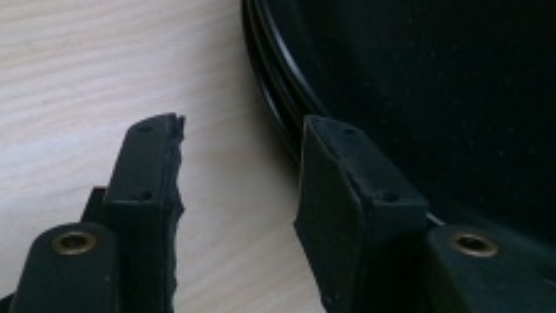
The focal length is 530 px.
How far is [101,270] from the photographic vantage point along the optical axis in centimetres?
6.5

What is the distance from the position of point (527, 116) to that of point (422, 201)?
0.16m

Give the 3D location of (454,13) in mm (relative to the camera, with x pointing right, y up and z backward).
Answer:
(71, 59, -228)

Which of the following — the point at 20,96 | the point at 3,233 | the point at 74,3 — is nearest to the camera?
the point at 3,233

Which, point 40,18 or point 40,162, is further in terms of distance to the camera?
point 40,18

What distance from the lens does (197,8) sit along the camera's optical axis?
0.710 feet

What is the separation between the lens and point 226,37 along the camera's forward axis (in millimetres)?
215

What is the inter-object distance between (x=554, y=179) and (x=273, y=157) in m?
0.10

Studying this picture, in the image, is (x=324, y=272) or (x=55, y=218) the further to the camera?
(x=55, y=218)

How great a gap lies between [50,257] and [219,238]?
0.11 metres

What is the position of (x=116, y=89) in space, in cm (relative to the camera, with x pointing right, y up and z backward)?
(-5.9, 2.4, -18.6)

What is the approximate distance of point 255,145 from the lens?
7.71 inches

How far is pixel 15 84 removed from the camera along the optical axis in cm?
17.4

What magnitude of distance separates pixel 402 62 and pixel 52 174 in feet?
0.44

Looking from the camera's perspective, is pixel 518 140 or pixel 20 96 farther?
pixel 518 140

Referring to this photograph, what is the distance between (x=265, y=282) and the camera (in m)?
0.17

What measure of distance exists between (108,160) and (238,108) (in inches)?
2.11

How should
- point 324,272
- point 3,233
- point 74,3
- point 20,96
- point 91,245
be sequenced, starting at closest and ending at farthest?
1. point 91,245
2. point 324,272
3. point 3,233
4. point 20,96
5. point 74,3

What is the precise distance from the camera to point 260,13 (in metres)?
0.17

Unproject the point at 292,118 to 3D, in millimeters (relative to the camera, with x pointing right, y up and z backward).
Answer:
(4, 12, -173)

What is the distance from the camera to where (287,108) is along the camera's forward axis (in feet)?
0.57

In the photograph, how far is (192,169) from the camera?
0.18 m
